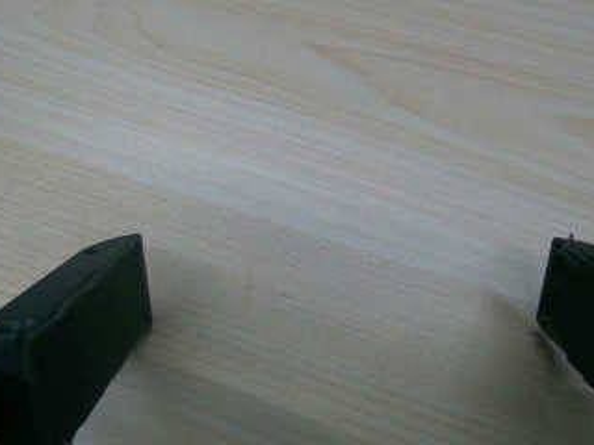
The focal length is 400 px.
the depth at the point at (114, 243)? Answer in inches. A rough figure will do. Somewhere near 3 in.
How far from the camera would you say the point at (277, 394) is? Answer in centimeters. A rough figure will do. The point at (277, 394) sits about 9 cm away.
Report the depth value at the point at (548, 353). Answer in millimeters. The depth is 95 mm.
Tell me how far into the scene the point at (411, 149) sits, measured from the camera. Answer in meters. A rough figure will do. Roughly 0.12 m.
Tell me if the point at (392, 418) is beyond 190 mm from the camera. nope
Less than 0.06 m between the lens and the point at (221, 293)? nope
